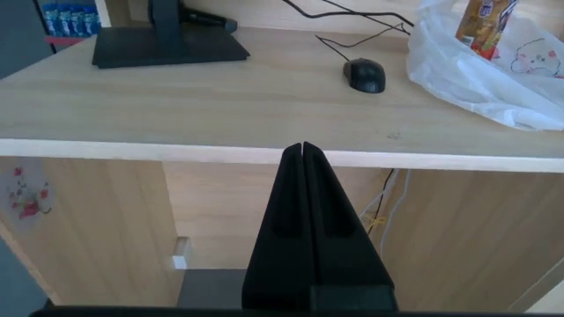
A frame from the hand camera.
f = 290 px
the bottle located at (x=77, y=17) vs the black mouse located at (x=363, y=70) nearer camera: the black mouse
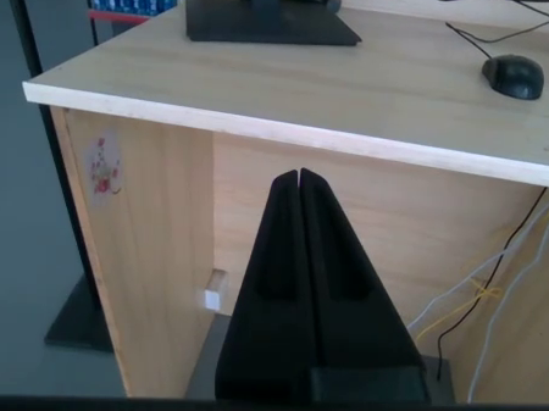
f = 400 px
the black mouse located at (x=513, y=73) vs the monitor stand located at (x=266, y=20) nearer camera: the black mouse
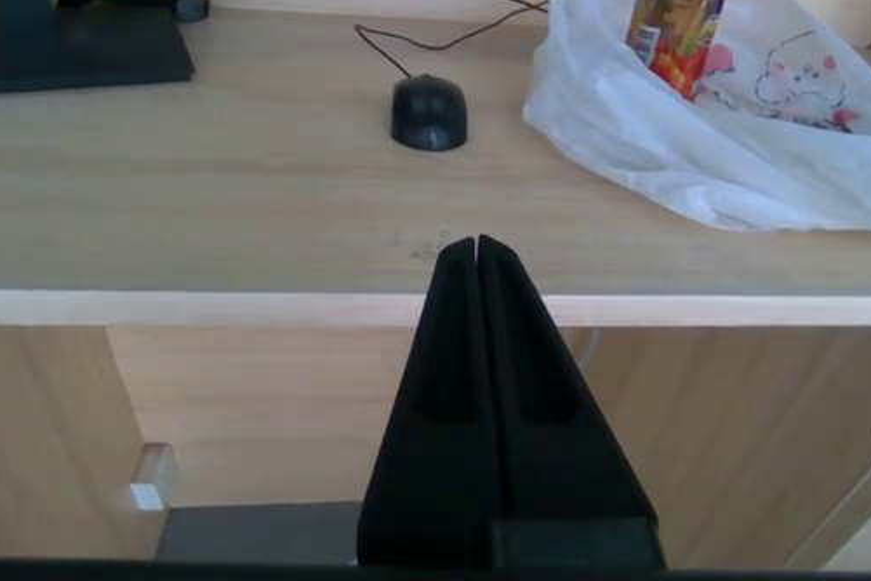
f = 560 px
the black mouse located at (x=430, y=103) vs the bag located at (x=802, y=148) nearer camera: the bag
